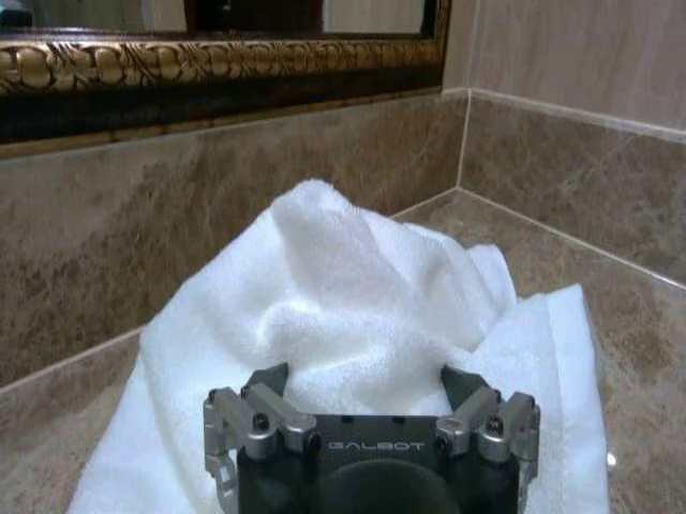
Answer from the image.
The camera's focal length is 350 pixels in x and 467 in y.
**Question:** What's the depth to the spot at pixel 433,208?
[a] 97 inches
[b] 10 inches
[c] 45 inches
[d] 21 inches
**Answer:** d

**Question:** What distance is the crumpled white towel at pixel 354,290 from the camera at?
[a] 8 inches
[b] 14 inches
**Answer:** a

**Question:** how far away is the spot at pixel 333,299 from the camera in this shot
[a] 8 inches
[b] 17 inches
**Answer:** a

